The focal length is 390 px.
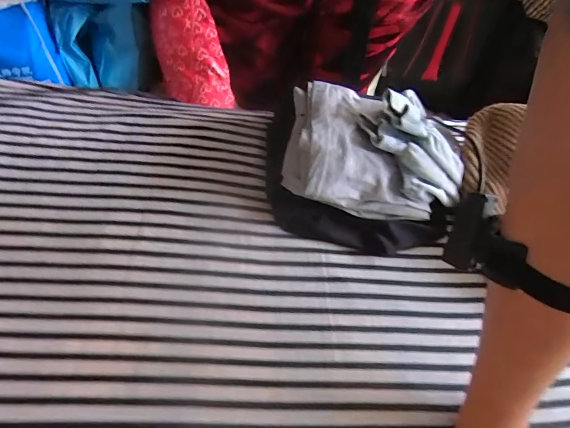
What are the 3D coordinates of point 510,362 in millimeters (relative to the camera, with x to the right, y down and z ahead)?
(170, 112, 277)

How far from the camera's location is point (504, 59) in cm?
114.5

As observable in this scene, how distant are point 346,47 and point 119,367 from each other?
0.500 metres

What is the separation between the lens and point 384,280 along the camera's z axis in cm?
44.2

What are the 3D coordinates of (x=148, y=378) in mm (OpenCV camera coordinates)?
(-137, 166, 404)

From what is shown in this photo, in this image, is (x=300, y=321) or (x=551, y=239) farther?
(x=300, y=321)

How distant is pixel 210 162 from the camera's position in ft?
1.820

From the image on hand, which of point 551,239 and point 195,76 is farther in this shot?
point 195,76

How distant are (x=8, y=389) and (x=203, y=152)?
33.7 cm

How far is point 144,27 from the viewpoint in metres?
1.279

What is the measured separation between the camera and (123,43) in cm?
124.7

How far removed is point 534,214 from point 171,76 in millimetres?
1198

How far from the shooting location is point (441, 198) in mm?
477

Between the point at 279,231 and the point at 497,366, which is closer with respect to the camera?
the point at 497,366

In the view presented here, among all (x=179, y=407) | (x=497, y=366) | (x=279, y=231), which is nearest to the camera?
(x=497, y=366)

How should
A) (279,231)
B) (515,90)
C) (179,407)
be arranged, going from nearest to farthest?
(179,407)
(279,231)
(515,90)

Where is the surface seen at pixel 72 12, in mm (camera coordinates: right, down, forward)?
(-606, -579, 1174)

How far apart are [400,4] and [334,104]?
16.4cm

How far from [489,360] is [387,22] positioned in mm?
455

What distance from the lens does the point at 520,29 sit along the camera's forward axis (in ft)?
3.640

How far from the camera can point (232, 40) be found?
64.2cm

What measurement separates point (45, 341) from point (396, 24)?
0.571 metres

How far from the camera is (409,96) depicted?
1.674ft
